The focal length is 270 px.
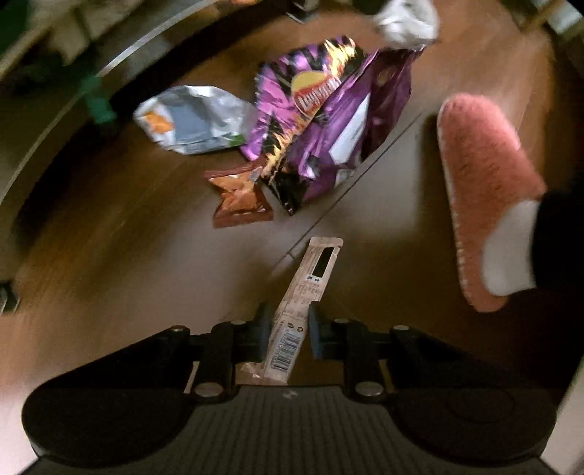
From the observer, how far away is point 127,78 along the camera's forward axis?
169mm

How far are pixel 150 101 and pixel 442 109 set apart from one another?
328mm

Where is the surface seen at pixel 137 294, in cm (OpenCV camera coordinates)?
(-14.7, 5.0, 23.4)

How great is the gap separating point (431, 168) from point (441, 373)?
0.284m

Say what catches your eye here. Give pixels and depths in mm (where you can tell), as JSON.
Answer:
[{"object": "silver-white bag", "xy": [193, 121], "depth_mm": 224}, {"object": "small orange-brown snack packet", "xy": [239, 197], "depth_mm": 247}, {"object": "narrow pinkish wrapper", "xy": [310, 285]}, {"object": "pink slipper", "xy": [482, 183], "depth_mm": 230}]

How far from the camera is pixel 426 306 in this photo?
266 millimetres

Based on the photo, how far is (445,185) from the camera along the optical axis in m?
0.284

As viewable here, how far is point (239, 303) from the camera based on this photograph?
0.245 m

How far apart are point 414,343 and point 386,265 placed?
0.633 feet

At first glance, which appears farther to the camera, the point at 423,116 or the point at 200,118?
the point at 423,116

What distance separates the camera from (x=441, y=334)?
0.870 ft

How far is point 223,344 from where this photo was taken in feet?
0.274

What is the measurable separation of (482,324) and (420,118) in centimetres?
27.1

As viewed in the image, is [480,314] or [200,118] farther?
[480,314]

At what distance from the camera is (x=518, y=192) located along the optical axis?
0.671 feet

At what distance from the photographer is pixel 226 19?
27.4 centimetres

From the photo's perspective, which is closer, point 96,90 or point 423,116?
point 96,90

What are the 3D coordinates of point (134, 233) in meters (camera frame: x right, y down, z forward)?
(-0.152, -0.009, 0.239)
